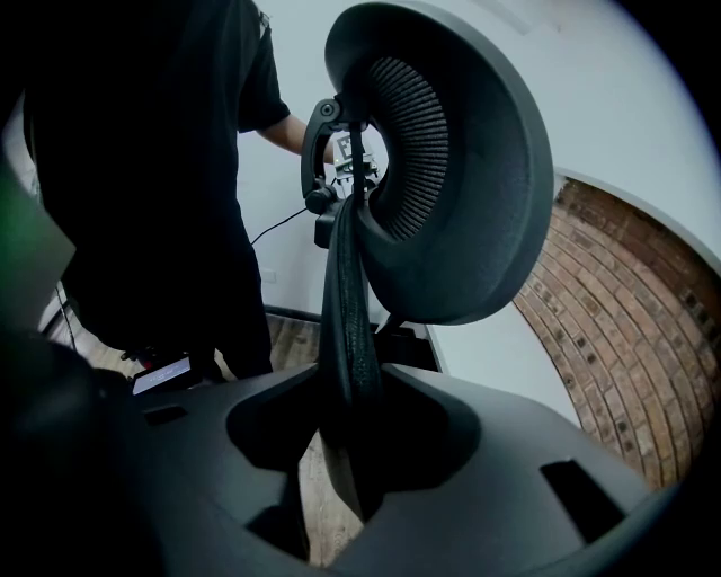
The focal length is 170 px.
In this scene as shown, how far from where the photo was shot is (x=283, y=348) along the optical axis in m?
1.01

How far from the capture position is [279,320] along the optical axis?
45.34 inches

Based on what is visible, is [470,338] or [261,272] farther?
[261,272]

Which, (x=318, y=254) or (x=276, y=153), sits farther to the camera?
(x=318, y=254)

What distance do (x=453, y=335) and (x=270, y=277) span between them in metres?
0.99

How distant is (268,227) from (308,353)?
2.597ft

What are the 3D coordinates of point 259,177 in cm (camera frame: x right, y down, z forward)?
(-45.9, -48.5, 63.5)

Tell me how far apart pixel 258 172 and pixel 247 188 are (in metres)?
0.10

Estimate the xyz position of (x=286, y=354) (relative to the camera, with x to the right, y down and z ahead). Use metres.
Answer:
(-0.471, 0.450, 0.991)

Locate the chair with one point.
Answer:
(344,339)

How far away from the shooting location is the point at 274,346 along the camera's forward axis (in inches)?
39.54

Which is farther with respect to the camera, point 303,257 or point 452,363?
point 303,257

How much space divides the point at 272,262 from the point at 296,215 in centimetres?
32.2

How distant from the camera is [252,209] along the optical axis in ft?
2.36

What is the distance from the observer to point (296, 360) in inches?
38.69

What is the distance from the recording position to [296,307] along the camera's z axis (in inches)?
44.45

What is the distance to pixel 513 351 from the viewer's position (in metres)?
0.45

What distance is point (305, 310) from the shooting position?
3.761 ft
